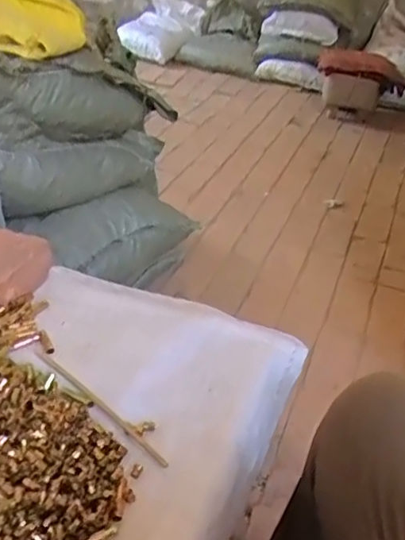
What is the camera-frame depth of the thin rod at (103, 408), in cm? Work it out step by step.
Opposite edges: (36, 348), (168, 464)
True span parallel to the image plane ≈ 18.7 cm
Span in pixels = sqrt((168 - 36)^2 + (464 - 348)^2) = 176 px
Focal length ≈ 560 px
Depth = focal length * true span / span in pixels = 560 * 18.7 / 176 = 59.5 cm
